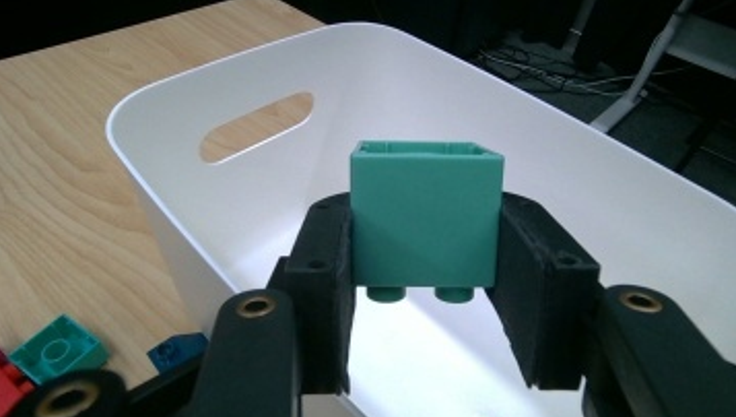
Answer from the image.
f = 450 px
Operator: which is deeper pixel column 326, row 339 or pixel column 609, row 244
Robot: I'd go with pixel column 609, row 244.
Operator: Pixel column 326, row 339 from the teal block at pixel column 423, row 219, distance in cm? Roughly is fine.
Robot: 3 cm
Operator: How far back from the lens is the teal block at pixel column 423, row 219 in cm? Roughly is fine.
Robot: It's 9 cm away.
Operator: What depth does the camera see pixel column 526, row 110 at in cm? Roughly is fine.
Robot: It's roughly 25 cm from the lens.
